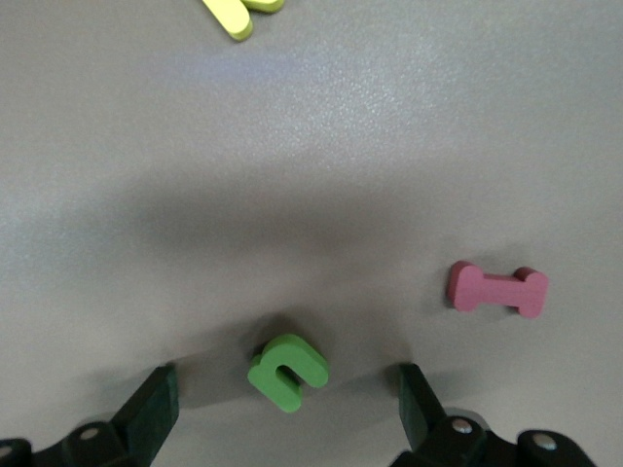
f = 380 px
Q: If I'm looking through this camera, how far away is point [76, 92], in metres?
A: 0.124 m.
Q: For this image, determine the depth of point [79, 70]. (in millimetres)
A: 123 mm.
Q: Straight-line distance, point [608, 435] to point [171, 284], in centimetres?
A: 18.1 cm.
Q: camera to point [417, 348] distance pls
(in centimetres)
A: 14.2 cm.
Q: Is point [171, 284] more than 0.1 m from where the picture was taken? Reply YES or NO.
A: YES.
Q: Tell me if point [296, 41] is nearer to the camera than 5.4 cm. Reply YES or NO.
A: NO.
